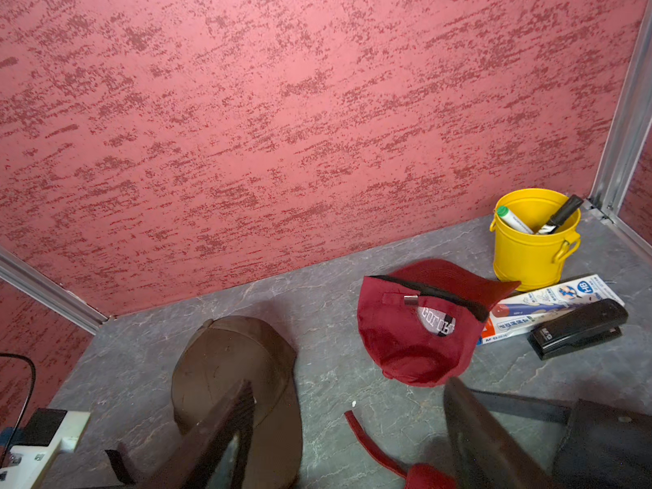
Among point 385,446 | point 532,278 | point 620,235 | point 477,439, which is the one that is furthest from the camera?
point 620,235

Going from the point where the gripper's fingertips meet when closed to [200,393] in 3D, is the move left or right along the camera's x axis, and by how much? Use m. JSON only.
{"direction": "left", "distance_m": 0.171}

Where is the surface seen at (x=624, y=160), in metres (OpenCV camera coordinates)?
(0.493, -0.129, 0.414)

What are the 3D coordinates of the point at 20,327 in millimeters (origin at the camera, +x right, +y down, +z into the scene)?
(-669, 169, 661)

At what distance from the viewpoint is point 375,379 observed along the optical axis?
1.322 ft

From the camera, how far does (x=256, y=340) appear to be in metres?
0.422

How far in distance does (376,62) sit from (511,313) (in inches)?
14.88

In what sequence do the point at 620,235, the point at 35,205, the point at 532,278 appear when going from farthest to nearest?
the point at 35,205, the point at 620,235, the point at 532,278

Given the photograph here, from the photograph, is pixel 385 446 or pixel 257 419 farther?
pixel 257 419

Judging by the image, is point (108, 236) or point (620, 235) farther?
point (108, 236)

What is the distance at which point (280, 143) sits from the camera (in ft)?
1.466

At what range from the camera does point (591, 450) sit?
0.227 m

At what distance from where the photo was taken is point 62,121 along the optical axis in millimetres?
445

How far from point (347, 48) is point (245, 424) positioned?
0.404 meters

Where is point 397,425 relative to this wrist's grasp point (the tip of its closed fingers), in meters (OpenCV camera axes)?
(0.086, 0.170, 0.258)

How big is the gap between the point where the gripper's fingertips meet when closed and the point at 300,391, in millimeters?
381

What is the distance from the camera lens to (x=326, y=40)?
1.162 ft

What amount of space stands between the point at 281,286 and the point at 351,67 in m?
0.411

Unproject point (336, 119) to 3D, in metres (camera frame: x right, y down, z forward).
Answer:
(0.017, -0.179, 0.418)

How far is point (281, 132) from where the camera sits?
435mm

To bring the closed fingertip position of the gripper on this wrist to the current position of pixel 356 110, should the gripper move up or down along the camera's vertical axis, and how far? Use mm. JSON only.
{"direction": "up", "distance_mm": 237}

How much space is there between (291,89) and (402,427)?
0.453 metres

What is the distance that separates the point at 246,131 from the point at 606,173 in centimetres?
61.7

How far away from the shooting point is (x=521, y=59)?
1.167 feet

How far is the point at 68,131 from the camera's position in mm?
456

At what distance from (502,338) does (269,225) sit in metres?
0.437

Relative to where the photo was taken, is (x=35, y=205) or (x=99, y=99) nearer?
(x=99, y=99)
